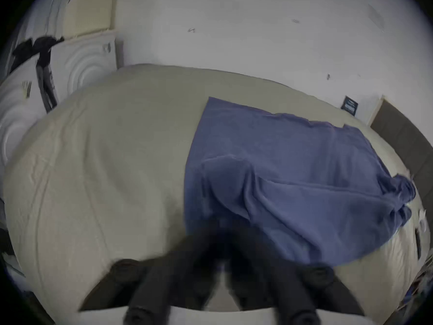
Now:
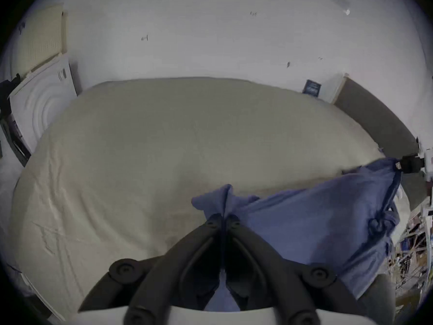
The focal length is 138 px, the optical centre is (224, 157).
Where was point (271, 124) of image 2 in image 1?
[310, 120]
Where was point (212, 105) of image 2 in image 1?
[251, 93]
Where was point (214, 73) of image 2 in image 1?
[254, 74]
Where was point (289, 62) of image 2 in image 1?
[328, 75]
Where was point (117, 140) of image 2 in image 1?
[145, 99]
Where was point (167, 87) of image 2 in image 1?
[207, 74]
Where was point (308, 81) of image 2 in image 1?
[346, 97]
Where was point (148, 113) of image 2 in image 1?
[183, 86]
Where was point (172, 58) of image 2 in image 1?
[216, 52]
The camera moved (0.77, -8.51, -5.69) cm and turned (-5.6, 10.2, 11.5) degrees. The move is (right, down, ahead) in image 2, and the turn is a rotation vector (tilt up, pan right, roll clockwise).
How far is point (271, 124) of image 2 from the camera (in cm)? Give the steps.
In image 1: (310, 120)
Lens distortion: too large to triangulate
Depth ≈ 46.8 cm
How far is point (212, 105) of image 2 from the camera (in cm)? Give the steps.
In image 1: (251, 93)
Lens distortion: too large to triangulate
Depth ≈ 49.1 cm
